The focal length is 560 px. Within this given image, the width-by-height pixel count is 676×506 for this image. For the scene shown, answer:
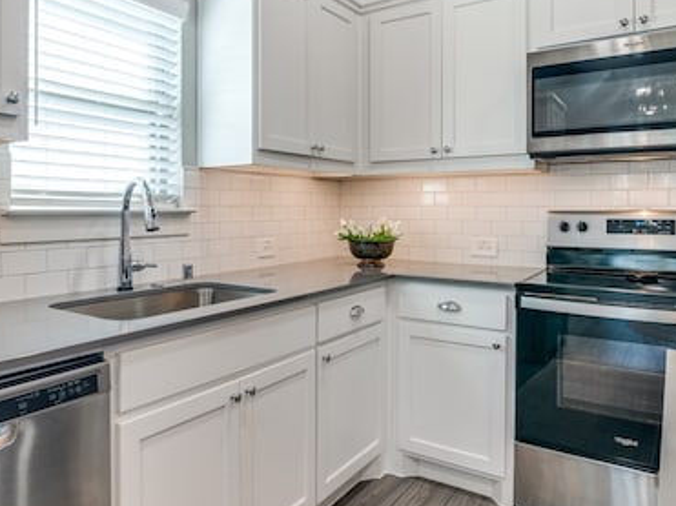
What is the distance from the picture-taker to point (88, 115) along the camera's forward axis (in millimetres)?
2010

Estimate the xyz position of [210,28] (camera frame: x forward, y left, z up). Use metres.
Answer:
(2.38, 0.56, 0.99)

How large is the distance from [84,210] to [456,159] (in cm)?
178

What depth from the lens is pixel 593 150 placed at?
2452mm

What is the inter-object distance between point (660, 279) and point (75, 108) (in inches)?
96.9

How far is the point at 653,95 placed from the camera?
7.66 ft

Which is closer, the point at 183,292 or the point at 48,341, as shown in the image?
the point at 48,341

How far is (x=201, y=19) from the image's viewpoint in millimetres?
2395

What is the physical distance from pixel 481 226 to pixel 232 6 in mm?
1704

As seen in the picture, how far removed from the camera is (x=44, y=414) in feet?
3.89

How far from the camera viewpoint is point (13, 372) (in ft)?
3.67

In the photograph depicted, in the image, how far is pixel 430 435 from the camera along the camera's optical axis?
2.67m

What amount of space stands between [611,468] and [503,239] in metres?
1.17

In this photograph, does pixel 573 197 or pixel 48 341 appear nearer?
pixel 48 341

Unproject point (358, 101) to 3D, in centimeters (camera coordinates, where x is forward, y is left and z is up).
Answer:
(302, -10, 82)

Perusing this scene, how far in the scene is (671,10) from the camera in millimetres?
2268

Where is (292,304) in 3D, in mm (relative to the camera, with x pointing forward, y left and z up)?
(1986, 167, -178)

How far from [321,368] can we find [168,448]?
778 millimetres

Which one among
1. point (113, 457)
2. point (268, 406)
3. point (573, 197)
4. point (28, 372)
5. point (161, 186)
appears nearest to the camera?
point (28, 372)

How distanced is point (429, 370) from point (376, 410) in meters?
0.30

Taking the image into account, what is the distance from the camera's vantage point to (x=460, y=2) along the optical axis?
275cm

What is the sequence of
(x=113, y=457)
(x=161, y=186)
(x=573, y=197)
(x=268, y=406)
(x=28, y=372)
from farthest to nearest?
(x=573, y=197), (x=161, y=186), (x=268, y=406), (x=113, y=457), (x=28, y=372)

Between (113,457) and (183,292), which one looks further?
(183,292)
